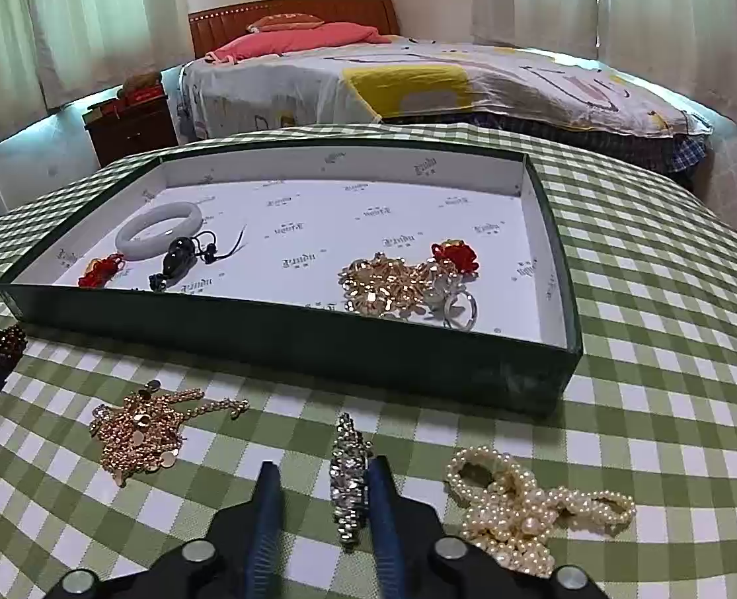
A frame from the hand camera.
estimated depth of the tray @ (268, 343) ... 15 cm
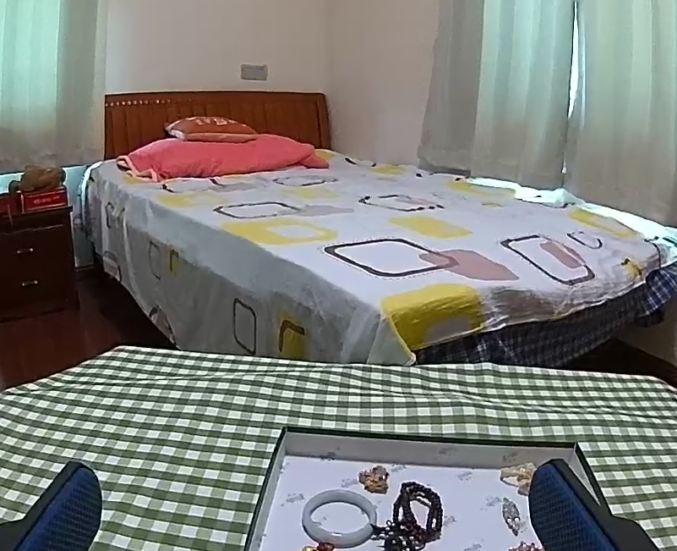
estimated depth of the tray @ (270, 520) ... 44 cm
